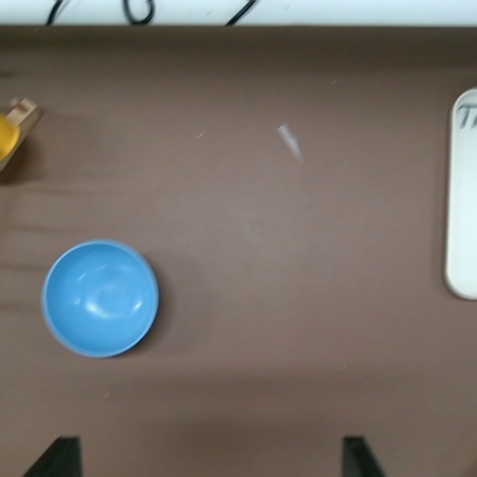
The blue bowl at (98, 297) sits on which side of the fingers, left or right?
left
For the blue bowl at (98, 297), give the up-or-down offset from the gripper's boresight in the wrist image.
0.5 centimetres up
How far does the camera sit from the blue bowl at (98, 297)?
roughly 55.1 centimetres
